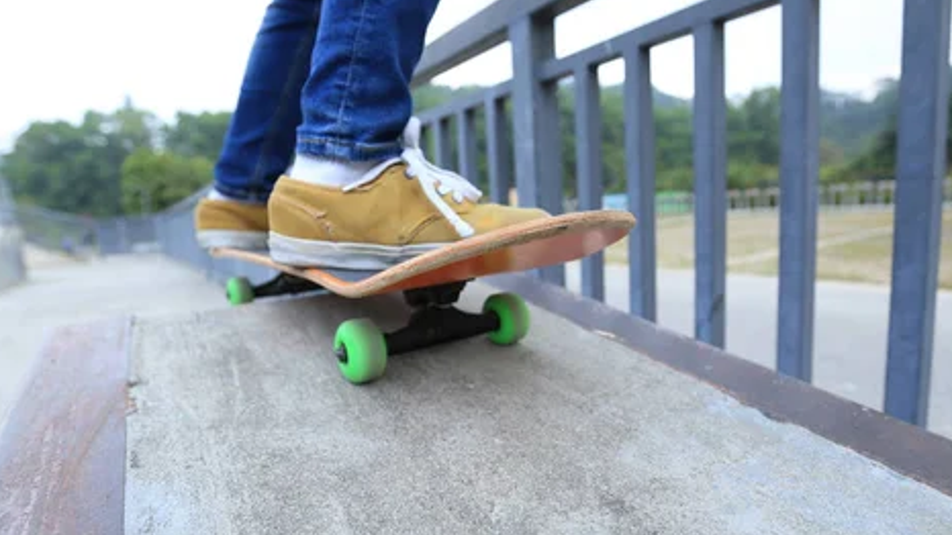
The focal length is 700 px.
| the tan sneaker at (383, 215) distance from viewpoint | 71 cm |
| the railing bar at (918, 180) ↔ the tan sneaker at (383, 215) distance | 54 cm |
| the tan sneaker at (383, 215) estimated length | 28 cm |
